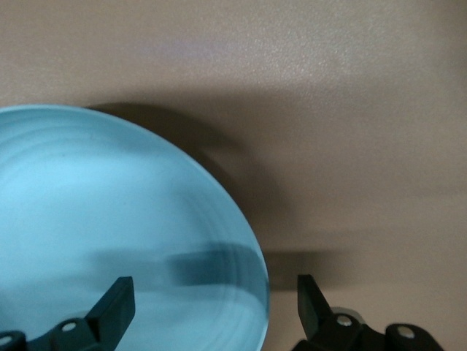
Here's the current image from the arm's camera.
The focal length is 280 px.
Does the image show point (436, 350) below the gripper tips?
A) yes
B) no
A
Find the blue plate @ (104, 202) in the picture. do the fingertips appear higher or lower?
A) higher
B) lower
B
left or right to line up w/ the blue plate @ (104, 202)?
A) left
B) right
A
